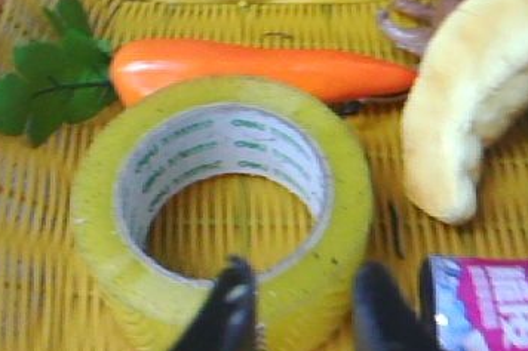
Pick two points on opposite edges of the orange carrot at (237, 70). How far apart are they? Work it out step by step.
Physical size ≈ 14.0 cm
Edge pixels: (110, 72), (413, 69)
Size in the image = sqrt((413 - 110)^2 + (72 - 69)^2) = 303 px
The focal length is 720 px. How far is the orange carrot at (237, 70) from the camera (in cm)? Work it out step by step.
Depth = focal length * physical size / size in the image = 720 * 14.0 / 303 = 33.3 cm
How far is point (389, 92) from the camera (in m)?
0.345
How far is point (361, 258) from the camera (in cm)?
25.7
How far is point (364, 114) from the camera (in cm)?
35.5
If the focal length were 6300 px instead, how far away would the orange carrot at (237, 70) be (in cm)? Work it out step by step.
Depth = focal length * physical size / size in the image = 6300 * 14.0 / 303 = 291.1 cm
